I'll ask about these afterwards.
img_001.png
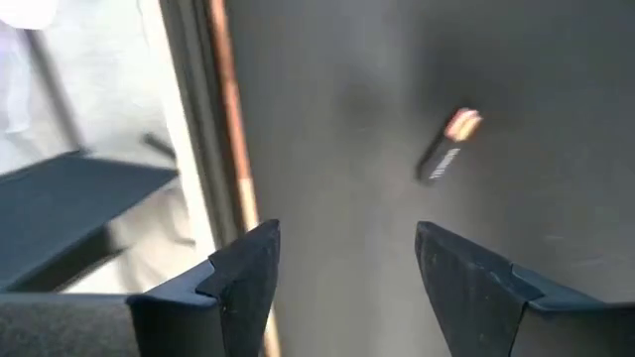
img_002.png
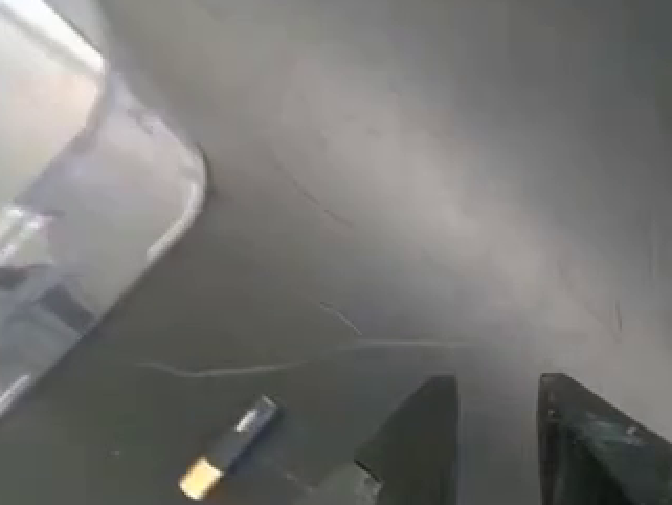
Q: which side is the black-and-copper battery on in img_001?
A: right
